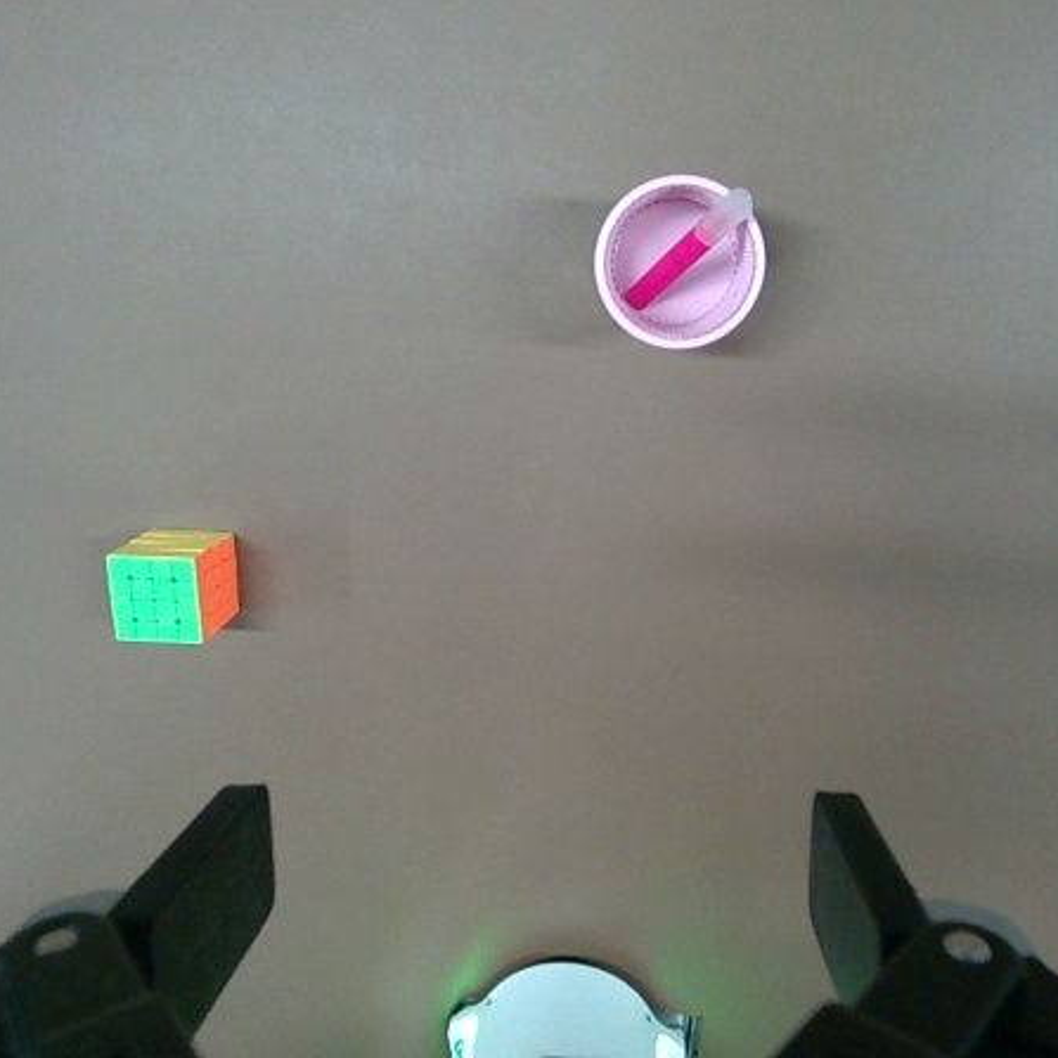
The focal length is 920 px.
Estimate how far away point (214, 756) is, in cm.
68.1
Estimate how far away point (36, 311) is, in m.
0.60
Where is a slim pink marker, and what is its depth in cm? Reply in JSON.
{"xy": [730, 211], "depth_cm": 47.0}
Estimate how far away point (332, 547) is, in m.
0.63
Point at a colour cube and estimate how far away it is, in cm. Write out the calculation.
Position in the image: (173, 583)
Opposite edges: (172, 531), (172, 642)
Apparent size = 642 - 531 = 111 px
Actual size: about 7.6 cm
Depth = focal length * actual size / apparent size = 920 * 7.6 / 111 = 63.0 cm
